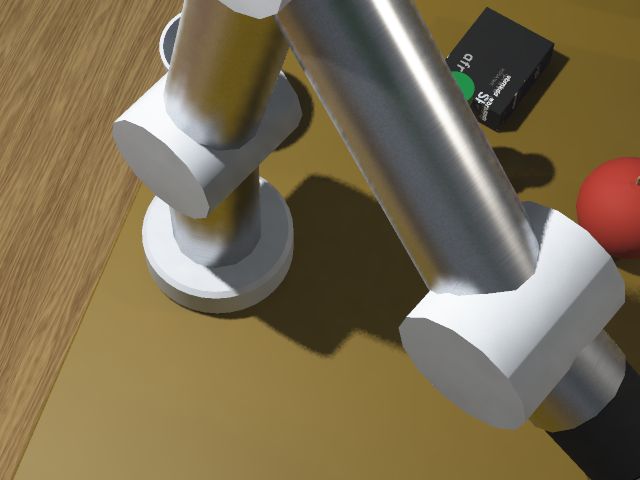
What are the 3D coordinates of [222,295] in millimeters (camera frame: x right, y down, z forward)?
(-77, 44, 1249)

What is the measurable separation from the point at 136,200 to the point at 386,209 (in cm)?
46.5

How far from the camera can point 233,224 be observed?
1.20 meters

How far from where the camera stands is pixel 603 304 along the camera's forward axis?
0.92m

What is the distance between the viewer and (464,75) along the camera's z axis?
4.049ft

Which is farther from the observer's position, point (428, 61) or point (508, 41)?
point (508, 41)

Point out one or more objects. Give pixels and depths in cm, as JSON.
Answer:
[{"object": "box", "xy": [499, 64], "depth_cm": 136.2}]

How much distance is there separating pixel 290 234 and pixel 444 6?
29.1 centimetres

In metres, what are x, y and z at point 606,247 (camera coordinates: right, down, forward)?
(0.231, 0.006, 1.268)

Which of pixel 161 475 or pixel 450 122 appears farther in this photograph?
pixel 161 475

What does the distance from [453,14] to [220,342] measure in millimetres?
384

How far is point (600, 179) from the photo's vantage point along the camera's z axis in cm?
126.2

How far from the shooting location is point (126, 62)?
2243 millimetres

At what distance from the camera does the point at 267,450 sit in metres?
1.22

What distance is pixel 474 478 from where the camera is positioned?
1.21 meters

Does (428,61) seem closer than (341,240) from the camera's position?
Yes

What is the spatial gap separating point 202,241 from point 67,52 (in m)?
1.09

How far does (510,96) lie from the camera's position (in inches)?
53.01
